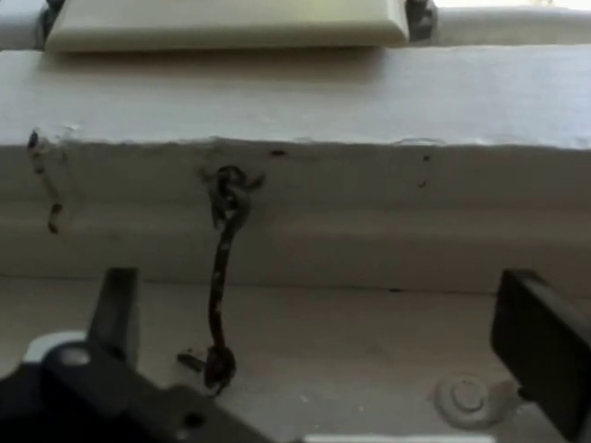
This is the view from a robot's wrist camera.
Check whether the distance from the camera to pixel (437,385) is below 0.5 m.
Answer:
Yes
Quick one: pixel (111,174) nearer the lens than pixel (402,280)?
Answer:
Yes
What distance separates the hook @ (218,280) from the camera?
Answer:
~0.198 m
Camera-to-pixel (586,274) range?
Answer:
~0.225 m
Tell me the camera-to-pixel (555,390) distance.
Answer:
~0.144 m
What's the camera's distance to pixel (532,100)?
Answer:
~0.203 m
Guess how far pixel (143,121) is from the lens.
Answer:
~0.194 m
